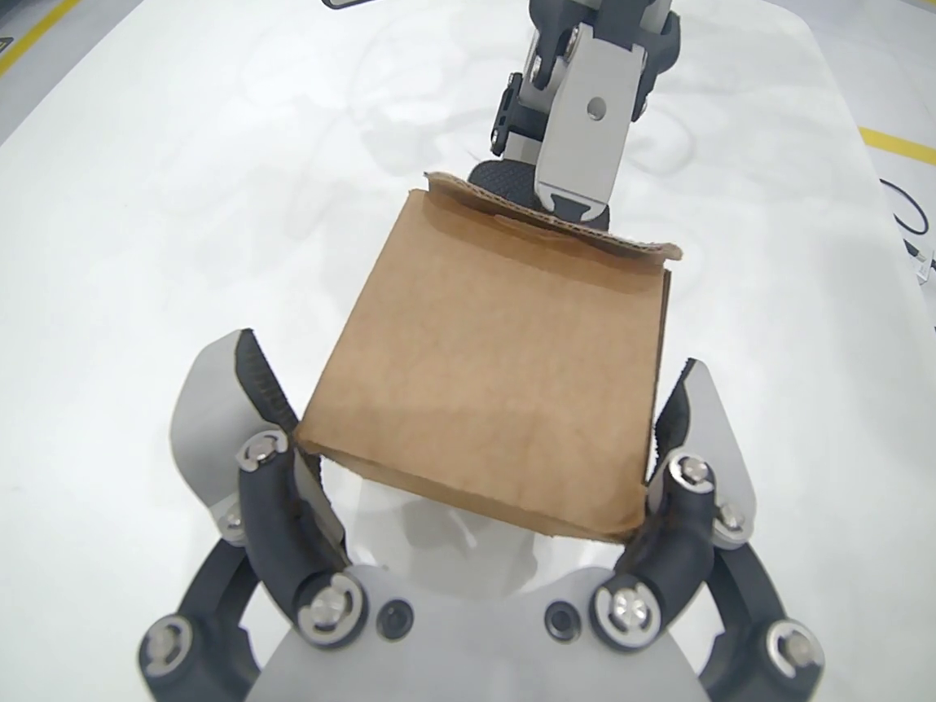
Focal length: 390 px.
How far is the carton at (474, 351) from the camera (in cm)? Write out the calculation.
Actual size: about 8.1 cm
Edge pixels: (353, 309), (653, 414)
Size in pixels = sqrt((653 - 353)^2 + (414 - 309)^2) = 318 px
Depth = focal length * actual size / size in pixels = 390 * 8.1 / 318 = 9.9 cm
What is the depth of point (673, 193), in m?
0.244
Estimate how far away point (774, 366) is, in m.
0.201
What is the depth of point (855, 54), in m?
1.474
